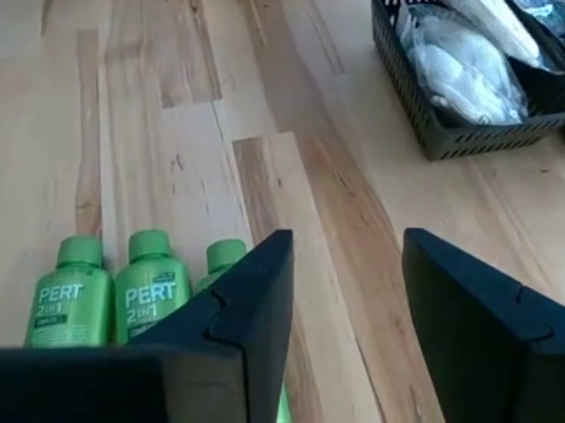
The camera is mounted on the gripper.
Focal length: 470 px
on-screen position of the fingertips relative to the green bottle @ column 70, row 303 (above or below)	Above.
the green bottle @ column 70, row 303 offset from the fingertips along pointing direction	0.095 metres.
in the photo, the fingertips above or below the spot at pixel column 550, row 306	Above.
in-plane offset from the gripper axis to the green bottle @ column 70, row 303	0.131 metres left, then 0.090 metres down.
